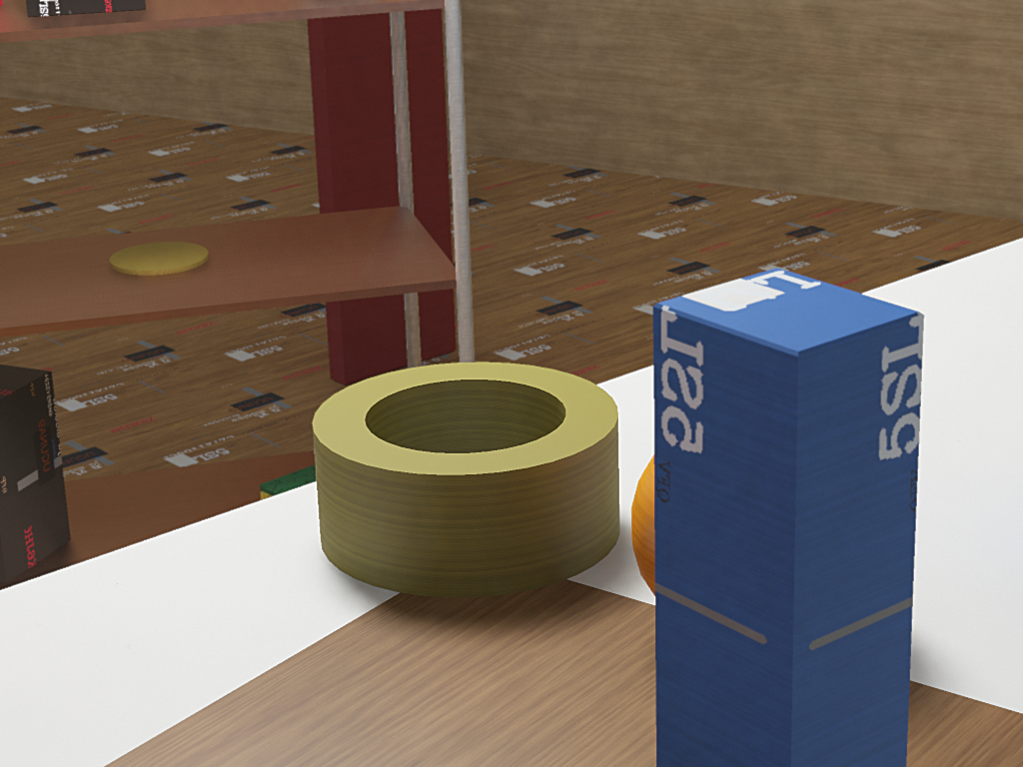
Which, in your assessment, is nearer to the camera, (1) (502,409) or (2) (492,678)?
(2) (492,678)

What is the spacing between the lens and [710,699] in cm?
50.3

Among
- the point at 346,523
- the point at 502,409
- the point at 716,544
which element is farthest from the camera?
the point at 502,409

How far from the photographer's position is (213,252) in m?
1.892

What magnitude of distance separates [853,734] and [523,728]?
198 millimetres

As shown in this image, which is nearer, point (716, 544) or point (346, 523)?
point (716, 544)

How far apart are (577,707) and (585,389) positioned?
0.556 feet

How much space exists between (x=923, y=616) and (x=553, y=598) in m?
0.130

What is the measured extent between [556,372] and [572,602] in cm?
11.8

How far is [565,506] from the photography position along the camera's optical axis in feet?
2.518

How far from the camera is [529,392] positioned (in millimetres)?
831

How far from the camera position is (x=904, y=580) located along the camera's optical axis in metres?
0.494

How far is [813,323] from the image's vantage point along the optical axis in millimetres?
468

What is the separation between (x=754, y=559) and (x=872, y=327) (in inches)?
2.32

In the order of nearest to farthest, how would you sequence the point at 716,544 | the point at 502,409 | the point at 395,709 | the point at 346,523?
1. the point at 716,544
2. the point at 395,709
3. the point at 346,523
4. the point at 502,409

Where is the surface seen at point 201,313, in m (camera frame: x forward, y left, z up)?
(1.751, 0.255, 0.058)

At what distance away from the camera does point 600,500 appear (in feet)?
2.570

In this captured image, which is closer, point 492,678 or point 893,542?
point 893,542

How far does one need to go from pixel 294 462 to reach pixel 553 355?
3.364 ft

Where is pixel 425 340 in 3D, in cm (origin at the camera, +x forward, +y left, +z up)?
(300.8, 12.2, 6.1)

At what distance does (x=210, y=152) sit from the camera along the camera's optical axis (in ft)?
13.732

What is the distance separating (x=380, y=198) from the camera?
2.891 meters

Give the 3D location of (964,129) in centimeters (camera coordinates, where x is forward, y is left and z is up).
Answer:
(358.1, -76.2, 42.8)
